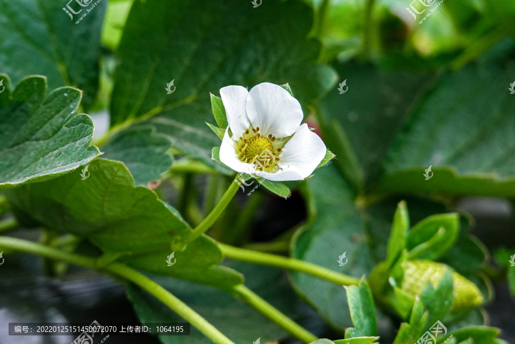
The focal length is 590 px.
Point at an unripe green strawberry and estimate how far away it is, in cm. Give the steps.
Position in the image: (434, 277)
Endpoints: (403, 266), (483, 300)
Span in the image = √((483 - 403)² + (300 - 266)²) = 87 px
True span ≈ 2.1 cm
Distance = focal length · true span / span in the image = 590 · 2.1 / 87 = 14.2 cm
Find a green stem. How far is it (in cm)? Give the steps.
Position in the image: (286, 264)
Endpoints: (218, 245), (359, 281)
Span in the image = √((359 - 218)² + (281 - 245)²) = 146 px
True span ≈ 3.7 cm
Distance = focal length · true span / span in the image = 590 · 3.7 / 146 = 15.0 cm
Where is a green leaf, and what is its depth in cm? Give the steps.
Position in the image: (122, 222)
Endpoints: (12, 190), (240, 277)
Span in the image = √((240 - 12)² + (277 - 190)²) = 244 px
True span ≈ 5.4 cm
Distance = focal length · true span / span in the image = 590 · 5.4 / 244 = 13.1 cm
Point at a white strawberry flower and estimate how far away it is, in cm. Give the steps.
Position in the image: (268, 134)
Endpoints: (221, 89), (310, 174)
Span in the image = √((310 - 221)² + (174 - 89)²) = 123 px
True span ≈ 2.4 cm
Distance = focal length · true span / span in the image = 590 · 2.4 / 123 = 11.5 cm
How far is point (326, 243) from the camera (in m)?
0.17
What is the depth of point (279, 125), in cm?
11.6
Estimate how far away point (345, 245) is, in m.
0.17
